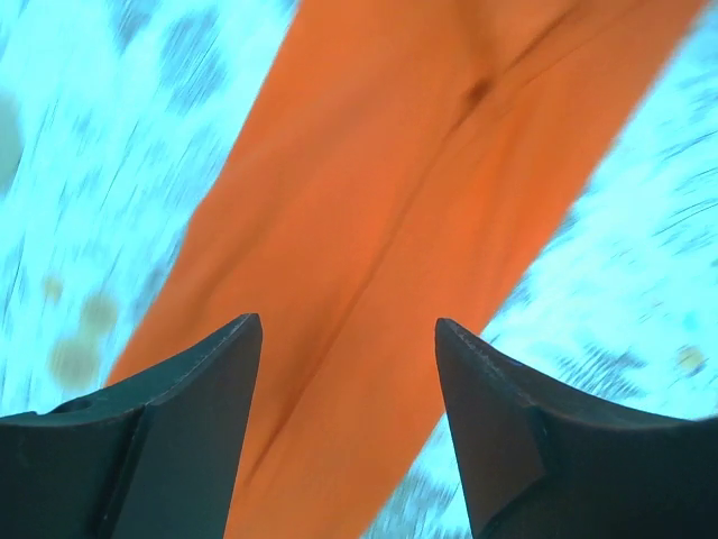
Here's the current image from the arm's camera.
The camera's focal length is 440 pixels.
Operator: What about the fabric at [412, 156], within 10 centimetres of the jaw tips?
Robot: No.
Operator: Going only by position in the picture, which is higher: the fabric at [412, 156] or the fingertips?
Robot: The fabric at [412, 156].
